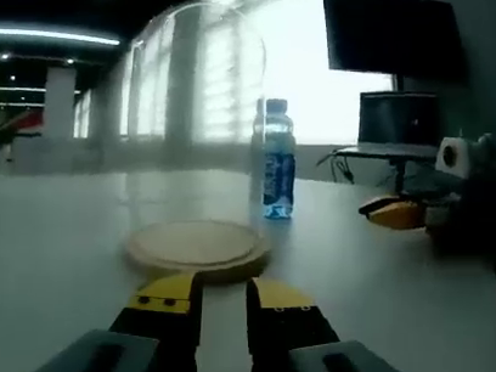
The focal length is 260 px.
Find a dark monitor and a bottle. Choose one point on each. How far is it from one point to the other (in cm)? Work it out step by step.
Dark monitor: pixel (393, 117), depth: about 94.9 cm
Bottle: pixel (280, 129), depth: about 44.4 cm
Gap in the image plane: about 61.1 cm
Depth gap = 94.9 - 44.4 = 50.5 cm
Distance = sqrt(gap in the image plane^2 + depth gap^2) = sqrt(61.1^2 + 50.5^2) = 79.3 cm
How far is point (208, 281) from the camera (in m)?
0.227
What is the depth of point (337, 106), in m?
1.375
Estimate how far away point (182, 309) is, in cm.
8.6
